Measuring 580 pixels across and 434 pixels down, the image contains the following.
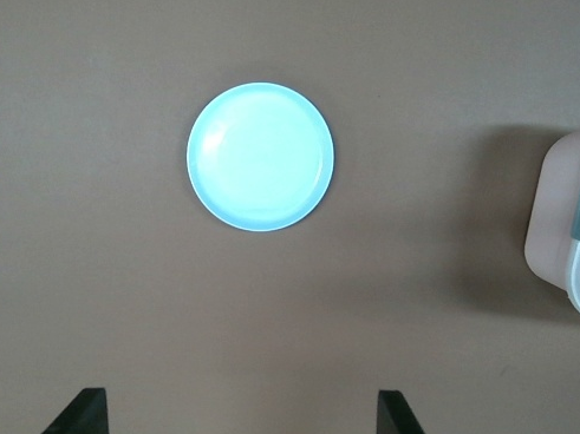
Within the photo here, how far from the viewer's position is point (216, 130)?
1.937ft

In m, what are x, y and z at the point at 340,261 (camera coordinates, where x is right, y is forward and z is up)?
(0.068, 0.625, -0.061)

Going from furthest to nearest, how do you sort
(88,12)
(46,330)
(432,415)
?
(432,415) > (46,330) > (88,12)

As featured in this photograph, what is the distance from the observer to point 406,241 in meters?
0.626

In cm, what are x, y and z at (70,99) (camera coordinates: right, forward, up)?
(-28.4, 58.5, 15.1)

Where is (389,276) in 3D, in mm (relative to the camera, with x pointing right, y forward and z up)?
(135, 631, -82)

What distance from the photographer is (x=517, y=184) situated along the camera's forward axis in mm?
624

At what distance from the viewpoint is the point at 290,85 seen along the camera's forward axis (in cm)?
59.7

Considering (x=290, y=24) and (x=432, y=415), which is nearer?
(x=290, y=24)

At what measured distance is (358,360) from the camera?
0.642 m

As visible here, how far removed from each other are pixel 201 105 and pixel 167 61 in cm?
6.9

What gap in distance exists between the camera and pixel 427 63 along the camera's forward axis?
601mm

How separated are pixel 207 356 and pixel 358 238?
0.878 ft

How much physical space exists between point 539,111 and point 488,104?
68 mm

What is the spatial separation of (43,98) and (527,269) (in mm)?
685

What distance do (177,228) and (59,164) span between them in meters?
0.175

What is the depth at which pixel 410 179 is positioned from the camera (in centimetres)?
61.7

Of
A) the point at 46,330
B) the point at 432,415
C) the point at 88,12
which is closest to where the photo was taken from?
the point at 88,12

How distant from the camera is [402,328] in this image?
0.640 meters

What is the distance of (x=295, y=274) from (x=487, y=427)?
1.202ft

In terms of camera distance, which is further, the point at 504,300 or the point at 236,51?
the point at 504,300

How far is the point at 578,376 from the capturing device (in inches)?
25.98

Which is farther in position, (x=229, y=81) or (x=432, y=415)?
(x=432, y=415)
